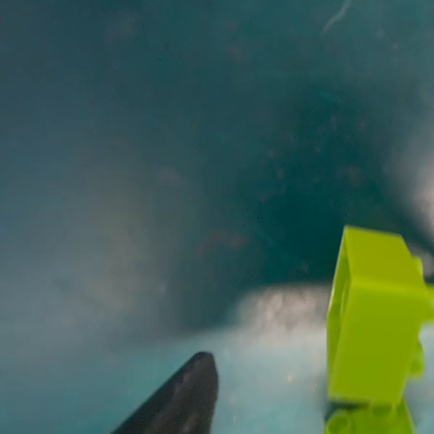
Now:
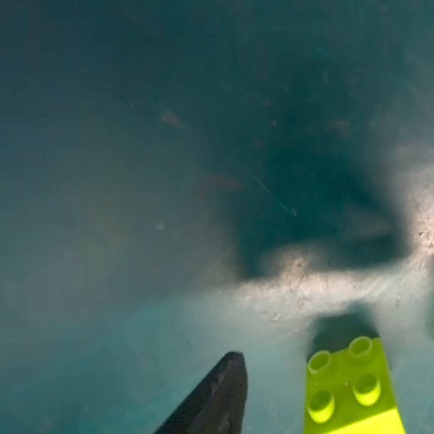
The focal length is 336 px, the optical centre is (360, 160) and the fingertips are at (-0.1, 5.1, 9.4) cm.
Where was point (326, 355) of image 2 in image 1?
[344, 416]
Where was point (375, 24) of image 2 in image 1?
[386, 63]
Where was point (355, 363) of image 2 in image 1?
[377, 426]
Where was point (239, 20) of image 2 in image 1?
[237, 68]
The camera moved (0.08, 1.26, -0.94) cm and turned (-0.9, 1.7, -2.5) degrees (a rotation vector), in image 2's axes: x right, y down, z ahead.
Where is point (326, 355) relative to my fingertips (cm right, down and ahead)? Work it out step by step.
Same point in image 1: (344, 416)
Lens distortion: small
Corrected for the turn = (344, 416) rotated by (0.9, -1.7, 2.5) degrees = (323, 407)
Parallax in y = 407 − 355 = 52 px
Pixels from centre = 407 − 160 = 247 px
Depth = (focal length × move down − pixels from centre × move ahead) ÷ parallax = (336 × 1.26 − 247 × (-0.94)) ÷ 52 = (423.36 − (-232.18)) ÷ 52 = 655.54 ÷ 52 = 12.6 cm
Right of the camera ≈ -1.3 cm
Down from the camera ≈ 6.8 cm
Offset = (right, down, depth) − fingertips = (-1.3, 6.8, 12.6) − (-0.1, 5.1, 9.4) = (-1.2, 1.7, 3.2) cm
Between the fingers? no
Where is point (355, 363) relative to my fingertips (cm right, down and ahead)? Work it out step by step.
Same point in image 1: (377, 426)
Lens distortion: small
Corrected for the turn = (377, 426) rotated by (0.9, -1.7, 2.5) degrees = (356, 418)
Parallax in y = 418 − 363 = 55 px
Pixels from centre = 418 − 160 = 258 px
Depth = (focal length × move down − pixels from centre × move ahead) ÷ parallax = (336 × 1.26 − 258 × (-0.94)) ÷ 55 = (423.36 − (-242.52)) ÷ 55 = 665.88 ÷ 55 = 12.1 cm
Right of the camera ≈ -0.1 cm
Down from the camera ≈ 6.8 cm
Offset = (right, down, depth) − fingertips = (-0.1, 6.8, 12.1) − (-0.1, 5.1, 9.4) = (0.0, 1.7, 2.7) cm
Between the fingers? no
